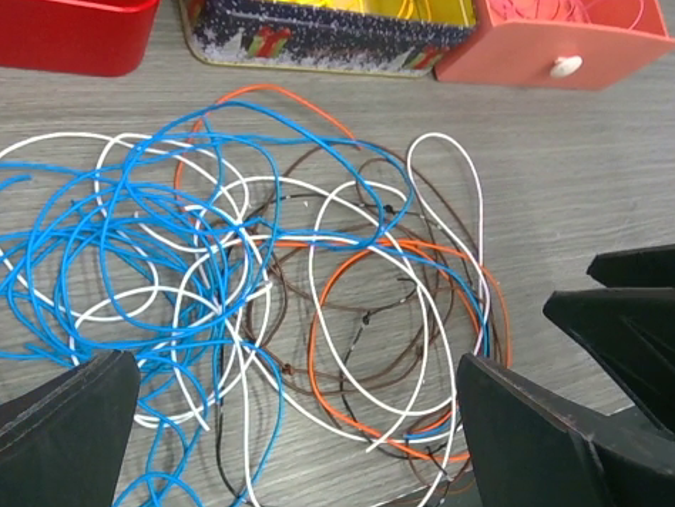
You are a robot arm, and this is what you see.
* **axial distance tip to the white knob located at (x=566, y=66) (cm):** 29
* **the white knob located at (x=566, y=66) lateral offset (cm; use signs: + is right):** 19
